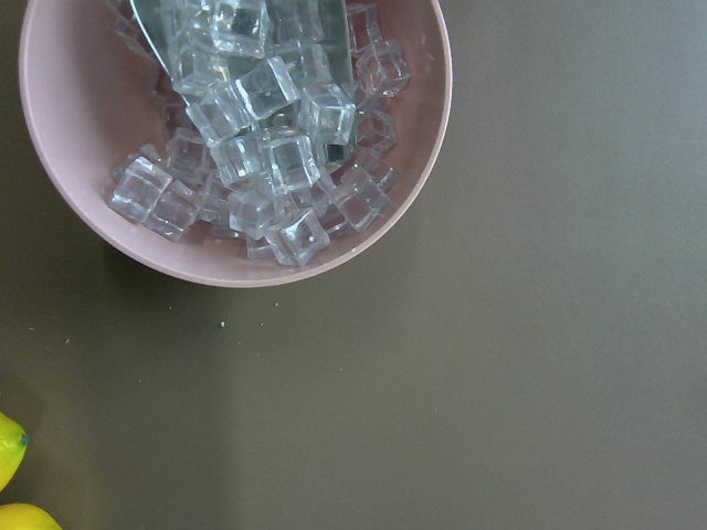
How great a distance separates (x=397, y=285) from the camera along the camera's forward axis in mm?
347

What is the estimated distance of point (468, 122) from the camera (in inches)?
13.66

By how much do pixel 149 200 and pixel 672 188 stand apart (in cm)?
34.5

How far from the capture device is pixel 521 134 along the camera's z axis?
0.350 metres

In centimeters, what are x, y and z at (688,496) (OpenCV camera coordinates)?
(24.3, 17.0, 36.9)

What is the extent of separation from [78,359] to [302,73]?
232 mm

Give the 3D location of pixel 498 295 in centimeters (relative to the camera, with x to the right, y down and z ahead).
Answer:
(9.9, 2.2, 35.3)

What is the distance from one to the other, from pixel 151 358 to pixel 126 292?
0.152ft

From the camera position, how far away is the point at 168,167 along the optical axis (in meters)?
0.279

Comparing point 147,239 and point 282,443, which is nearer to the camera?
point 147,239

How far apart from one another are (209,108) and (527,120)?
21.6cm

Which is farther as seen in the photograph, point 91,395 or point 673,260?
point 673,260

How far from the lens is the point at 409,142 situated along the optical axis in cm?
28.4

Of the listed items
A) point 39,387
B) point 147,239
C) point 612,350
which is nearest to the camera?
point 147,239

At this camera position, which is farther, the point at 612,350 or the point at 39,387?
the point at 612,350

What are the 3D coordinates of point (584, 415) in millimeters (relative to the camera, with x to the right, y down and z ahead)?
(162, 108, 361)

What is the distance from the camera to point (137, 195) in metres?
0.266

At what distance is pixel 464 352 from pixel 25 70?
29.6 cm

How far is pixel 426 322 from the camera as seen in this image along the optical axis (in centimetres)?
34.9

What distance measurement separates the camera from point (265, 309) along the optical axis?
1.115 feet

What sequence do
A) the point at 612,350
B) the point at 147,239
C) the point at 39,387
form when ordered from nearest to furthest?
the point at 147,239, the point at 39,387, the point at 612,350

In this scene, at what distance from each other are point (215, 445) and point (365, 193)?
0.199 metres

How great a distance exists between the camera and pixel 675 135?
14.15 inches
